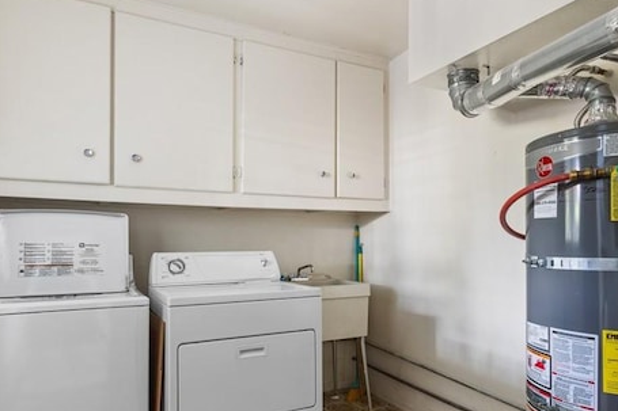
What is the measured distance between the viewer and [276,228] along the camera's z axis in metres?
2.99

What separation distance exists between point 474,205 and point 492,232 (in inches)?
7.6

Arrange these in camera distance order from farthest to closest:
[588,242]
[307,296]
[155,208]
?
[155,208] → [307,296] → [588,242]

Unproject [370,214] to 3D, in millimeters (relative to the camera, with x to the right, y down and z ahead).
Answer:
(458, 78, 3182)

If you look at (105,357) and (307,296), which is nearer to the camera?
(105,357)

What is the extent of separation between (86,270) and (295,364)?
3.49 feet

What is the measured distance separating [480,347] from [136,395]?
1730 millimetres

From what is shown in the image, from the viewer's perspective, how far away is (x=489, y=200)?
2257 millimetres

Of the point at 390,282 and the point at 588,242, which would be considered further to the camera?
the point at 390,282

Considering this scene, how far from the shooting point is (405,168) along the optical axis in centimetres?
289

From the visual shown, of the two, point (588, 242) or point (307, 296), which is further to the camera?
point (307, 296)

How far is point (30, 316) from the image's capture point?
1576 mm

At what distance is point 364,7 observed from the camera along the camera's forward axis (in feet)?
7.71

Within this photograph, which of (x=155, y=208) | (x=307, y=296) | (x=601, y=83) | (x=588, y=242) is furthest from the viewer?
(x=155, y=208)

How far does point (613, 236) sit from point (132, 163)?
2.07 meters

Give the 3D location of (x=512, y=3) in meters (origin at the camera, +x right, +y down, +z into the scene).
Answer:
(0.77, -0.76, 1.66)

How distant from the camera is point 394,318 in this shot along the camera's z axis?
2.88m

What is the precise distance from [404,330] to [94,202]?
2074mm

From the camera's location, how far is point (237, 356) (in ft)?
6.02

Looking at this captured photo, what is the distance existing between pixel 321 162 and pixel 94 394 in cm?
179

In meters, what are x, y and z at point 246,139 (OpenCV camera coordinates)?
(-0.37, -0.38, 2.50)

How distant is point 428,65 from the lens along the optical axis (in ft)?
6.73

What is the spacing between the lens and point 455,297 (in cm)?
242
